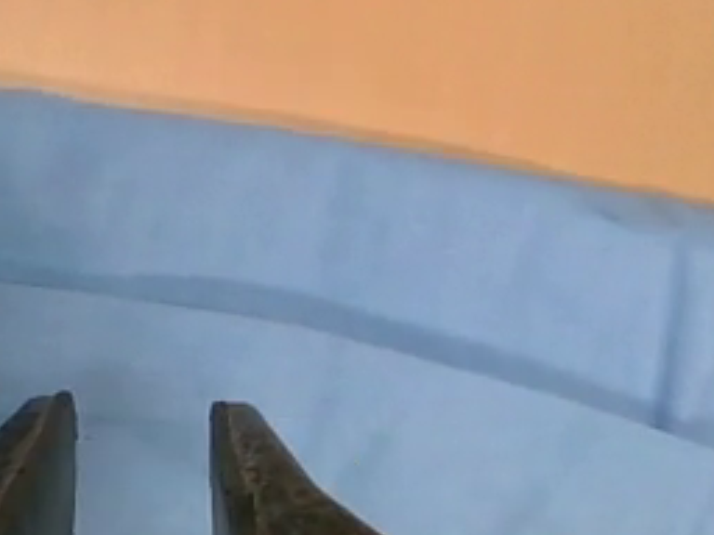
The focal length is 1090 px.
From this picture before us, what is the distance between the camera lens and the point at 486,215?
254mm

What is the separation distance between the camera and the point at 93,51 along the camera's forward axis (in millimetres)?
186

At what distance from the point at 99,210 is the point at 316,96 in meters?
0.06

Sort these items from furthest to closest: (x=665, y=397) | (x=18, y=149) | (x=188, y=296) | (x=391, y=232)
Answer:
(x=665, y=397)
(x=391, y=232)
(x=188, y=296)
(x=18, y=149)

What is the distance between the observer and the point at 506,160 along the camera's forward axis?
0.877 ft

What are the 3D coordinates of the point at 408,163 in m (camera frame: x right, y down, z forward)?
(0.010, -0.022, 0.239)

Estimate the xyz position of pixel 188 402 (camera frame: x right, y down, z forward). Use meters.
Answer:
(-0.032, 0.026, 0.206)

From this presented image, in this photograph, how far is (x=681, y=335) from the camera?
0.30 metres

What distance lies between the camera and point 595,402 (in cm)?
28.7

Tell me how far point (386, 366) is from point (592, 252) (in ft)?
0.23

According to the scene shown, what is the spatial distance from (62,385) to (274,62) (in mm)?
76

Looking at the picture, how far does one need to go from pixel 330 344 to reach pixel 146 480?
48 mm

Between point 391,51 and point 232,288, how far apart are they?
2.51 inches

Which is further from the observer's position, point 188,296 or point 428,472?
point 428,472

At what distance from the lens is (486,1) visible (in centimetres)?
25.6

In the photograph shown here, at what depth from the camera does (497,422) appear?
10.28 inches

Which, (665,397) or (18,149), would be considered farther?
(665,397)

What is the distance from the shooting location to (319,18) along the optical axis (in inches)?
8.72

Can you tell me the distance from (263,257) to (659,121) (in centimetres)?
14.1

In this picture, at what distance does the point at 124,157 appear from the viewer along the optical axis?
0.628 ft

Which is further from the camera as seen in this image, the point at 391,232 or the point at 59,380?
the point at 391,232

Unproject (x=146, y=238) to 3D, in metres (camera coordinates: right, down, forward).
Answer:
(-0.039, -0.005, 0.197)

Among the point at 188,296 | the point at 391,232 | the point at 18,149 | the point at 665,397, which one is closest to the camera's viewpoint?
the point at 18,149
